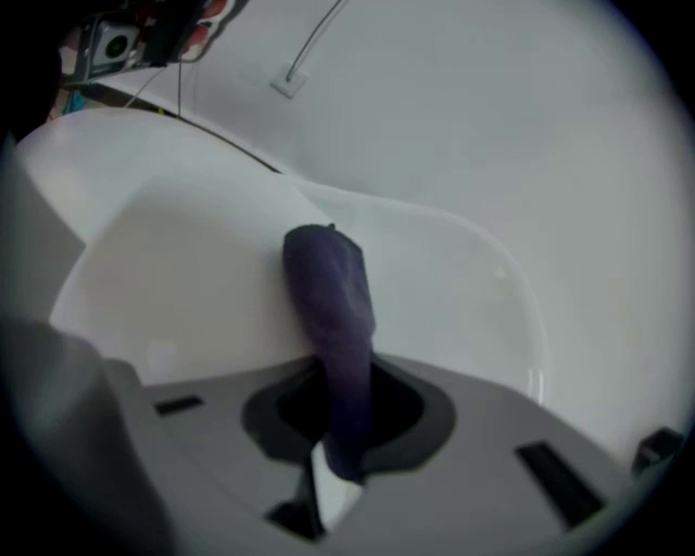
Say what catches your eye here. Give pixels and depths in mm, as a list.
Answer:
- dark blue cloth (332,304): 99 mm

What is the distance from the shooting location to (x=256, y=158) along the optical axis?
1.653ft

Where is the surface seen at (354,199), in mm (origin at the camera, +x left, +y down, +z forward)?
(-7, -97, 195)

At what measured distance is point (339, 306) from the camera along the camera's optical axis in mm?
99

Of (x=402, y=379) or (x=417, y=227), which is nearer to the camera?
(x=402, y=379)

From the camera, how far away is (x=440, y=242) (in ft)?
0.61

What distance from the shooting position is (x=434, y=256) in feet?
0.61

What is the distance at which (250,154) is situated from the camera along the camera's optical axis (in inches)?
19.15

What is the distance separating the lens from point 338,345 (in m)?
0.09

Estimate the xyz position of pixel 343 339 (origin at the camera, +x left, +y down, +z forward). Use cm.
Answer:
(0.3, 3.8, 9.4)

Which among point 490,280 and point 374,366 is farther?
point 490,280

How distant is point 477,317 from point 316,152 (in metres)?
0.69

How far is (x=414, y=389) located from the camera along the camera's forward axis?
59 mm

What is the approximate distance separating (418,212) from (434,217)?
2.2 centimetres

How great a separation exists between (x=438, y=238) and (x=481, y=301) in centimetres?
9.3

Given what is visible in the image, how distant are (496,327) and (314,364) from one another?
0.655ft

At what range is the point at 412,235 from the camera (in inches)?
7.75
